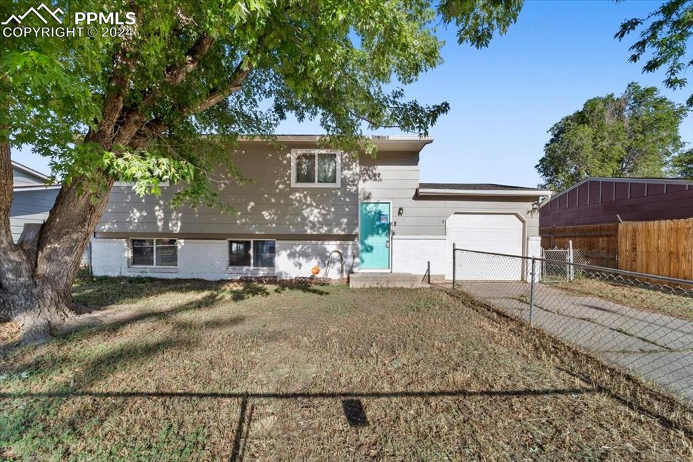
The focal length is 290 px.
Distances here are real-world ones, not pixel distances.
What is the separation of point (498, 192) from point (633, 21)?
7162 millimetres

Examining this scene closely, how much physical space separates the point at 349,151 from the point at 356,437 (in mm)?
6746

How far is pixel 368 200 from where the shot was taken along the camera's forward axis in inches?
331

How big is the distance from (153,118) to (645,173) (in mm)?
29083

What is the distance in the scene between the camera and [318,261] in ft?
27.7

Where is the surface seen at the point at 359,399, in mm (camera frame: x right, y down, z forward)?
(115, 1542, 2650)

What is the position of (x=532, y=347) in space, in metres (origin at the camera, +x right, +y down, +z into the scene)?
(2.41, 1.52, 3.75)

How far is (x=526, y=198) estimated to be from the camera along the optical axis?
8445 mm

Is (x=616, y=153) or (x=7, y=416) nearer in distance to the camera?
(x=7, y=416)

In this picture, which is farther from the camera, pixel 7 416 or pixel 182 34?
pixel 182 34

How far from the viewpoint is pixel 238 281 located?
825 cm

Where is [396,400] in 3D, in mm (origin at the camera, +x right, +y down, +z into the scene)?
(459, 1537, 2631)

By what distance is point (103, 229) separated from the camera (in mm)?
8195

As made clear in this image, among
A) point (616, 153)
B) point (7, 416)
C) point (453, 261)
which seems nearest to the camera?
point (7, 416)

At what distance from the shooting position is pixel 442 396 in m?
2.68

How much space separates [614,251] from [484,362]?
8.88m

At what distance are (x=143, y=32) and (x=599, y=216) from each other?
14587 millimetres

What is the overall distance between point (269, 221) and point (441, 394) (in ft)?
21.3

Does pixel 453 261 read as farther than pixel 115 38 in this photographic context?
Yes

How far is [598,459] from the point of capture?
196 centimetres

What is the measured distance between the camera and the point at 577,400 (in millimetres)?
2621

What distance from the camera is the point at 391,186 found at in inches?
330

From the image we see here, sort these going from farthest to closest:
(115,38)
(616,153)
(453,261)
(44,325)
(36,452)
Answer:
(616,153), (453,261), (44,325), (115,38), (36,452)
